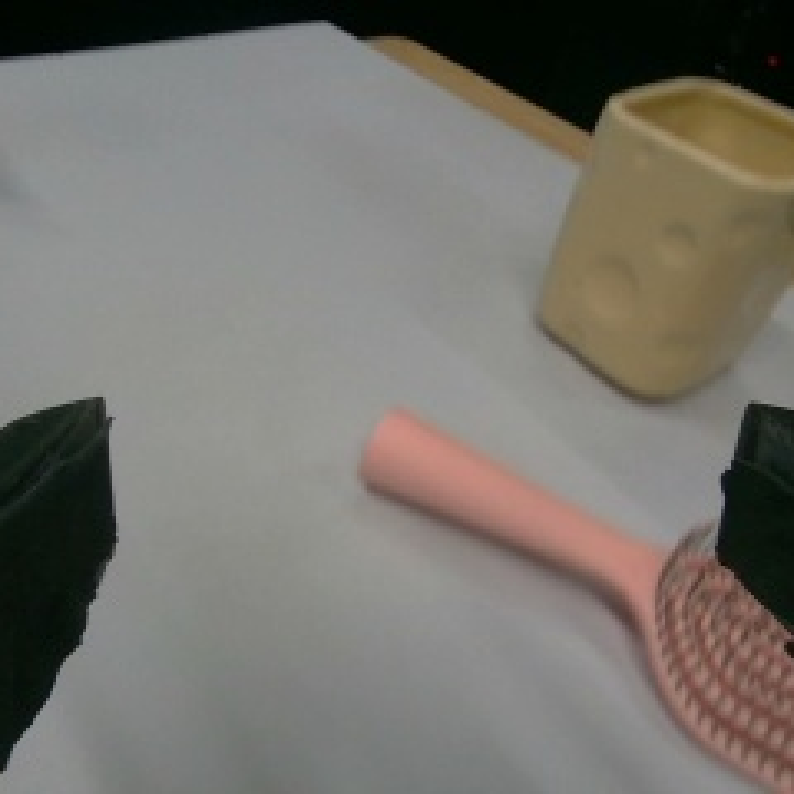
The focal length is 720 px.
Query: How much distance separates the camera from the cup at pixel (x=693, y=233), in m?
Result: The depth is 0.269 metres.
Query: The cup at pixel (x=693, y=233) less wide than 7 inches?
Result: yes
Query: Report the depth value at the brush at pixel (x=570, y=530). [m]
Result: Depth: 0.242 metres.
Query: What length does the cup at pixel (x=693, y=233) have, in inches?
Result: Looks like 5.3 inches.
